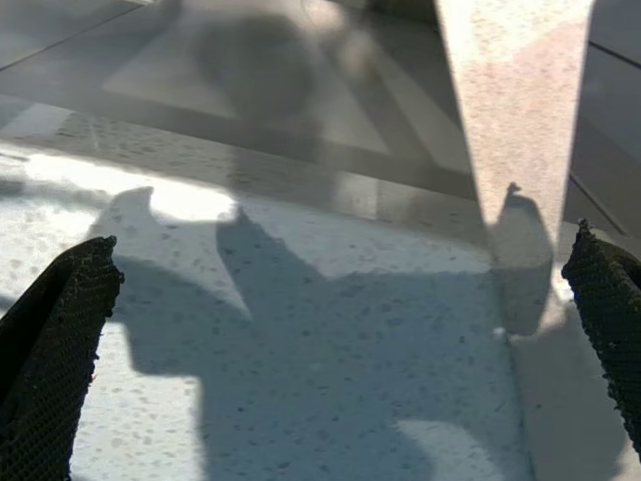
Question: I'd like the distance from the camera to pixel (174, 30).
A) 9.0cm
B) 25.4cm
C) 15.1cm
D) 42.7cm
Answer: D

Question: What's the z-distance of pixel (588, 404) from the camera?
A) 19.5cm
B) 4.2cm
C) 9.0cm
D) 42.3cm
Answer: A

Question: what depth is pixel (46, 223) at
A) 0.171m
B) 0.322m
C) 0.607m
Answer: A

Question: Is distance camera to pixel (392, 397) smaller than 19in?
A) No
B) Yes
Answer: B

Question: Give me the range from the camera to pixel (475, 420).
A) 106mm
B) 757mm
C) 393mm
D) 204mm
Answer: D

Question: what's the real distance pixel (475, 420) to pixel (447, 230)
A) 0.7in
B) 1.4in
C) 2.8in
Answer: C

